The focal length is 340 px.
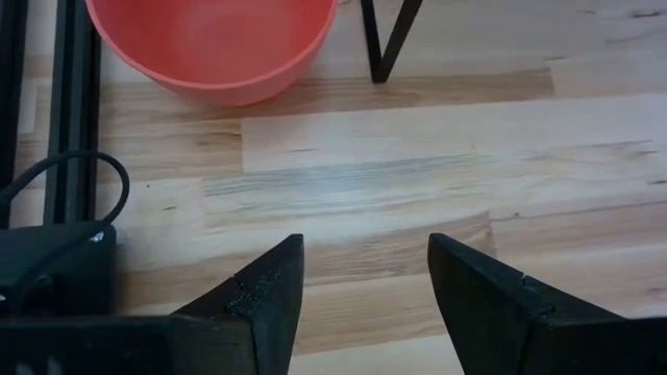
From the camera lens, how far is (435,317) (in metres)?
0.248

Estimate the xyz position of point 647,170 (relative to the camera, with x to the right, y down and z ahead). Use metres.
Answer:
(0.271, -0.019, 0.290)

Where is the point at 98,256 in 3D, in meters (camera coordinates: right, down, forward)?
(-0.152, 0.042, 0.214)

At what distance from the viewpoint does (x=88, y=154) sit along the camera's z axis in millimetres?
239

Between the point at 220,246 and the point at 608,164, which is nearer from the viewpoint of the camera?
the point at 220,246

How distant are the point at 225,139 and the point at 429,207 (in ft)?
0.555

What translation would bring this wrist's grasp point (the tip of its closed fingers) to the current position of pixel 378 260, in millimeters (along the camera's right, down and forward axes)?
(22, 33, 143)

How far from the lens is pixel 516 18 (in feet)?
1.035

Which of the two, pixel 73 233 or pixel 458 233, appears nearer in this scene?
pixel 73 233

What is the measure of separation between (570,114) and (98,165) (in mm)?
392

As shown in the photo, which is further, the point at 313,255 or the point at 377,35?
the point at 377,35

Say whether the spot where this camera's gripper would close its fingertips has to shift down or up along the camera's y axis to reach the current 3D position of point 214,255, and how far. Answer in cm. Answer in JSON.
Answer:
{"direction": "down", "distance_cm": 2.7}

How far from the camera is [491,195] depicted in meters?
0.273

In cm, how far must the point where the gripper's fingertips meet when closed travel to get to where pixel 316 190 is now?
15.5

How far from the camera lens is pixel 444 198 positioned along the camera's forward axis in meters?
0.269

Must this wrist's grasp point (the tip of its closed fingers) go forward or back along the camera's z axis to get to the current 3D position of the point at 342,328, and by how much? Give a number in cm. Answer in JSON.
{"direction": "forward", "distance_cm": 13.0}

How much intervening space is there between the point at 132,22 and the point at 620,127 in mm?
402

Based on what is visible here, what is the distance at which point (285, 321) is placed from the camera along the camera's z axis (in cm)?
8.0

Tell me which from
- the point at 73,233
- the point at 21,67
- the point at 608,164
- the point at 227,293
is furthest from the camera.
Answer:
the point at 608,164

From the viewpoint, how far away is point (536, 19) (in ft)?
1.041

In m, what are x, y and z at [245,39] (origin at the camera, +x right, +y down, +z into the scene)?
(-0.075, -0.125, 0.275)

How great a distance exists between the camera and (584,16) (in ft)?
1.060

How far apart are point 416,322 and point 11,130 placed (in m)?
0.328

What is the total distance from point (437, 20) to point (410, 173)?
0.150m

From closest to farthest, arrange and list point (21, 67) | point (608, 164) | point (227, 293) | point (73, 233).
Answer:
point (227, 293) < point (73, 233) < point (21, 67) < point (608, 164)

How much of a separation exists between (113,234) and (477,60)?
320 millimetres

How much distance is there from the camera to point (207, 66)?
267mm
